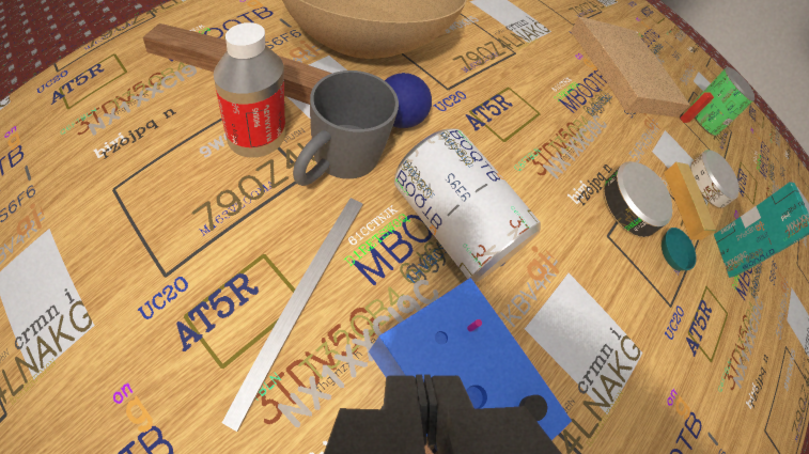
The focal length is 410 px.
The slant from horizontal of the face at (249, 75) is 56 deg.
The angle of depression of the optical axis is 60 deg.
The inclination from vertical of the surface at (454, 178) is 63 deg.
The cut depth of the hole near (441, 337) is 0.3 cm.
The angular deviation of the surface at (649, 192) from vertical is 90 deg.
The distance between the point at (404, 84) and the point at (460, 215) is 14.4 cm.
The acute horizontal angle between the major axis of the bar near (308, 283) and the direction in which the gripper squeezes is 67 deg.
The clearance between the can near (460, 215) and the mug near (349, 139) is 2.4 cm.
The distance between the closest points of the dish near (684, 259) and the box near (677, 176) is 1.8 cm.
